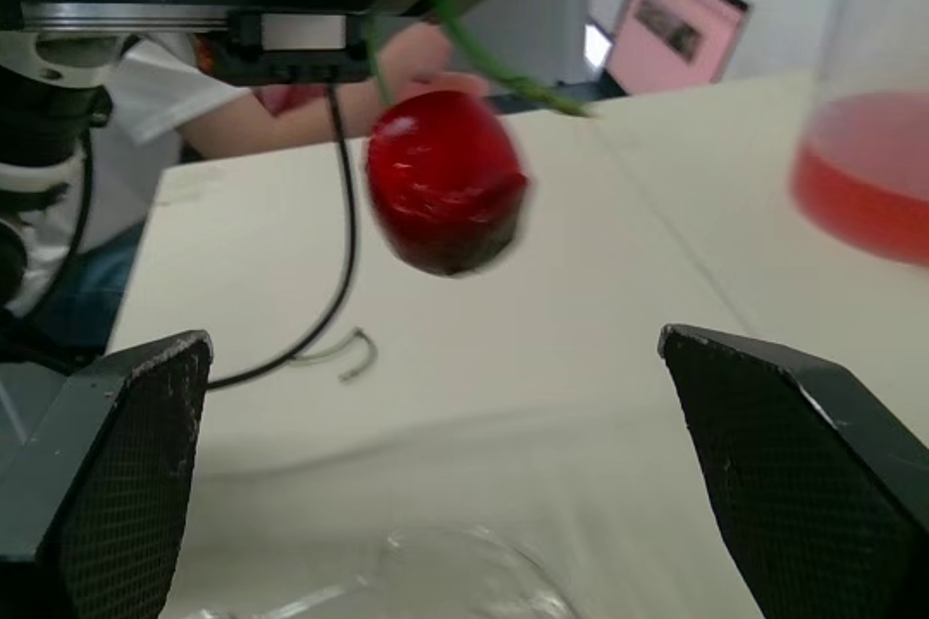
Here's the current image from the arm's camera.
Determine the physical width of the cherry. 0.9 inches
